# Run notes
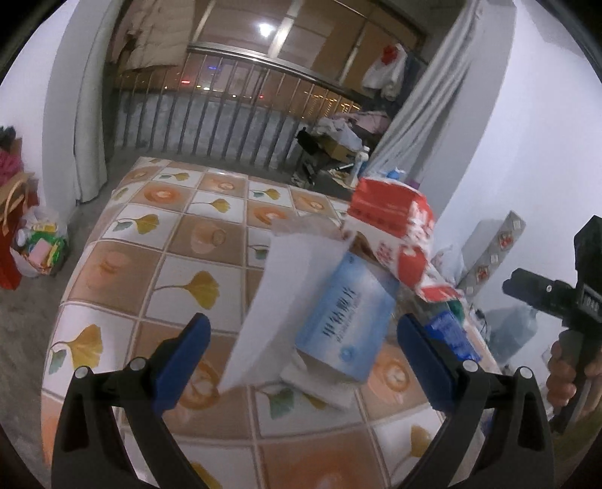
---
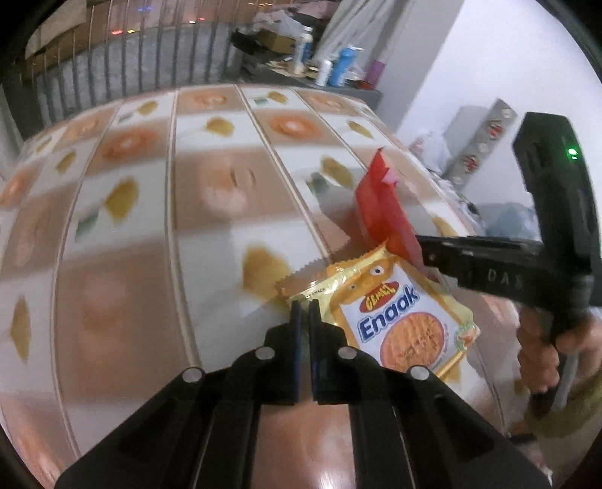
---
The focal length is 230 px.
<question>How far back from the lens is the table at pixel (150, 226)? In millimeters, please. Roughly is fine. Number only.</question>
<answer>136</answer>
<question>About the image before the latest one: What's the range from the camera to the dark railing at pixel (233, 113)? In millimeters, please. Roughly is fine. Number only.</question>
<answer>1820</answer>
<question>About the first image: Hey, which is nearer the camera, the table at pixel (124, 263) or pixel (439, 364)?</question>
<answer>pixel (439, 364)</answer>
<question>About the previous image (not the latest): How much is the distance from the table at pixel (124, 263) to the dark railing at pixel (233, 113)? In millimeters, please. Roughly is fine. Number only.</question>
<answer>2143</answer>
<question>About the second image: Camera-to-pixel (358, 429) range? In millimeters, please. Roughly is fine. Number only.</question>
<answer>48</answer>
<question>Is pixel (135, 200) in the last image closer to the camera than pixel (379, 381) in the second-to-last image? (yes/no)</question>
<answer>yes</answer>
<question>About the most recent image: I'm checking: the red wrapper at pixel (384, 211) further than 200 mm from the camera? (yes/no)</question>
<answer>no</answer>
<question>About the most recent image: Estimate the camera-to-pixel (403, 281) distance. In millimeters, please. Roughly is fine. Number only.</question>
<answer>136</answer>
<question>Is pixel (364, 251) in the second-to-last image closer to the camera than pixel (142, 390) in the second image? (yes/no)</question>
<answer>no</answer>
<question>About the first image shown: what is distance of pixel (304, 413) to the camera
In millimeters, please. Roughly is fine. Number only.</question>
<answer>157</answer>
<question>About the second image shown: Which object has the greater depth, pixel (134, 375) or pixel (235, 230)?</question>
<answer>pixel (235, 230)</answer>
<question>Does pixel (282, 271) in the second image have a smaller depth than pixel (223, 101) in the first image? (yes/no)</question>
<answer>yes</answer>
